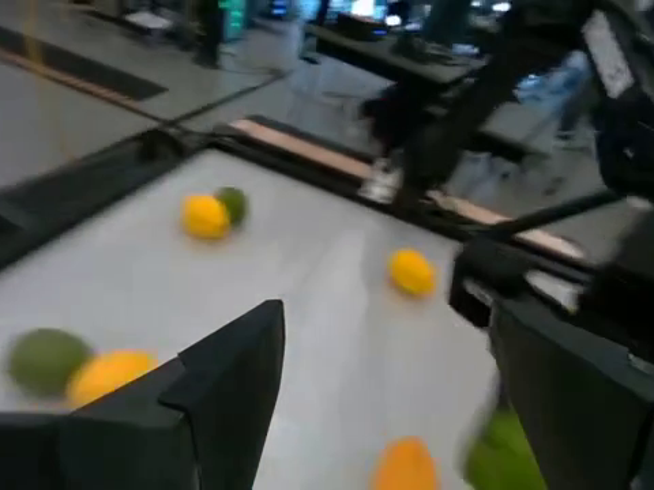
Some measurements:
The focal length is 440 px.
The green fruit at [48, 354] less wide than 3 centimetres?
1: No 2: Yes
1
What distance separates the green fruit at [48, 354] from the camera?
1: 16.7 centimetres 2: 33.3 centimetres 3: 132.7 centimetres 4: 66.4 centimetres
2
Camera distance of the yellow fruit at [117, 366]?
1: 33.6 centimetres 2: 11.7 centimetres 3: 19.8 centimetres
1
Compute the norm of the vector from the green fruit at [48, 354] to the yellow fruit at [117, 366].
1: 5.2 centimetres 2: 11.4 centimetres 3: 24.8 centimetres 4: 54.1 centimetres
1
